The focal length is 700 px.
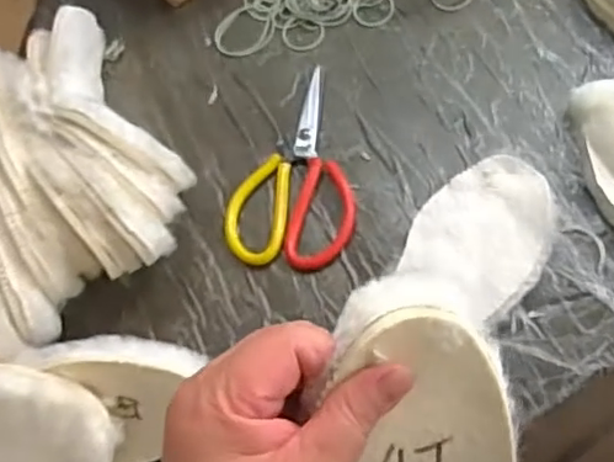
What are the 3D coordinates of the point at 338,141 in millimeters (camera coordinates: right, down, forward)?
(29, -81, 631)

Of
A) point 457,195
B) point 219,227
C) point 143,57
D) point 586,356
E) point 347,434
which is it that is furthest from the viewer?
point 143,57

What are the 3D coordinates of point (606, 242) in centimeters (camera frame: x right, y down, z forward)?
(23.8, 1.1, 53.4)

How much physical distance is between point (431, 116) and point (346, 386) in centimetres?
38.9

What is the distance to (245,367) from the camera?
0.895 ft

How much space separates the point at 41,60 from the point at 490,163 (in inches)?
16.03

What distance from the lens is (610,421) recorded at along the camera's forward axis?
116.9cm

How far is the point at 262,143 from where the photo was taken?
0.65 meters

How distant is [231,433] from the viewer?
263mm

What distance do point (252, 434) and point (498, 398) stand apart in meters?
0.10

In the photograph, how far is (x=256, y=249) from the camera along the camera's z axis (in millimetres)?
610

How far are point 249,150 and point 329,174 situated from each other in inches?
3.28

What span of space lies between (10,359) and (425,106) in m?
0.37

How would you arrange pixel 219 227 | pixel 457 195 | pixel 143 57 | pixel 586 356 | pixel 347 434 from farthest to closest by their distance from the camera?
pixel 143 57, pixel 219 227, pixel 457 195, pixel 586 356, pixel 347 434

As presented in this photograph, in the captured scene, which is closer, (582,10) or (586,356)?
(586,356)

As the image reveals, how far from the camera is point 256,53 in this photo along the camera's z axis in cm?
68.9

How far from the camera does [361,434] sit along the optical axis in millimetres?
274

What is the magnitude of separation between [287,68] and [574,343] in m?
0.36

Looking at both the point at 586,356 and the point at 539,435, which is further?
the point at 539,435

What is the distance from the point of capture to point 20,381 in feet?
1.73

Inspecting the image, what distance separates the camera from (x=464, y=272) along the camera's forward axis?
21.32 inches

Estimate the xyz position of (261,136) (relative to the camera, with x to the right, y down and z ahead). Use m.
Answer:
(-0.040, -0.088, 0.656)
